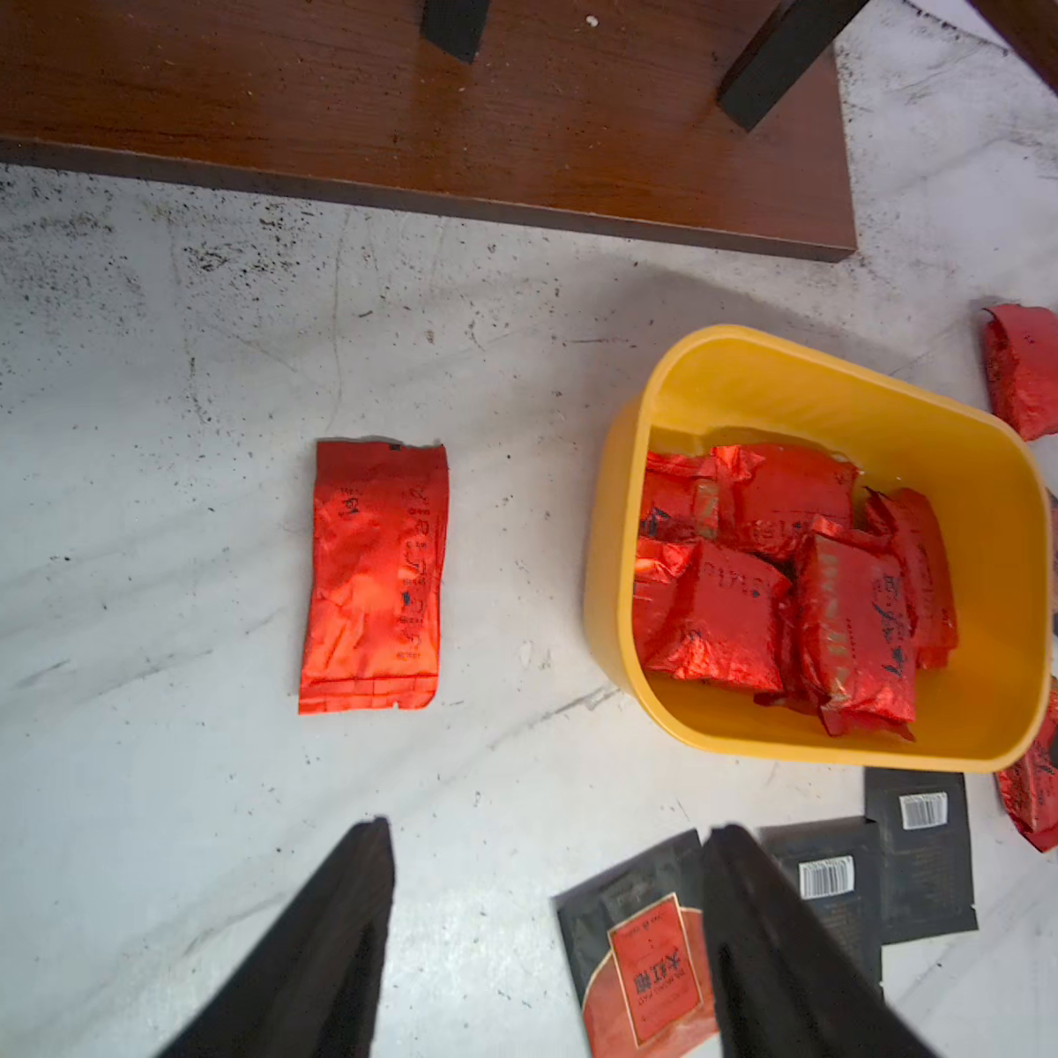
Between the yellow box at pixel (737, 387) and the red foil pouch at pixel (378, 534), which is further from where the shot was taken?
yellow box
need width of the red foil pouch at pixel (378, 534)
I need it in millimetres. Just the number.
49
